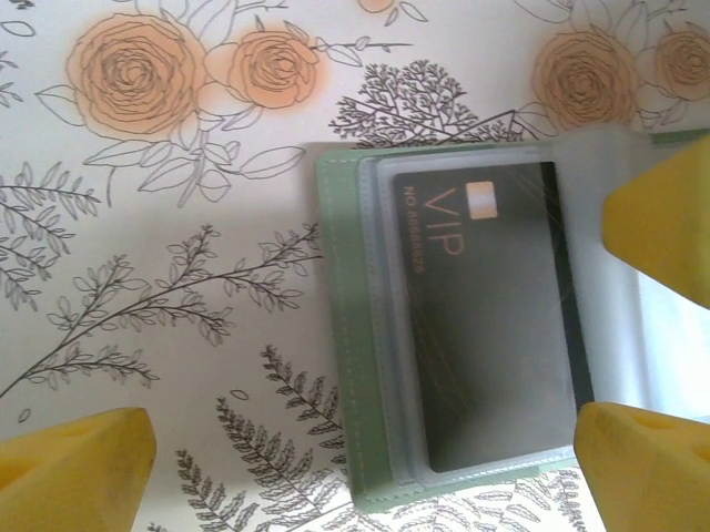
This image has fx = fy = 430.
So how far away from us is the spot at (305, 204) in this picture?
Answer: The camera is 13.3 cm from the spot at (305, 204).
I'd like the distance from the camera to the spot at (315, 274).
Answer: Roughly 13.1 cm from the viewpoint.
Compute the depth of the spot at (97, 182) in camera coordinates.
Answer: That's 12.6 cm.
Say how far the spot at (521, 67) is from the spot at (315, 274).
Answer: Estimated: 9.9 cm.
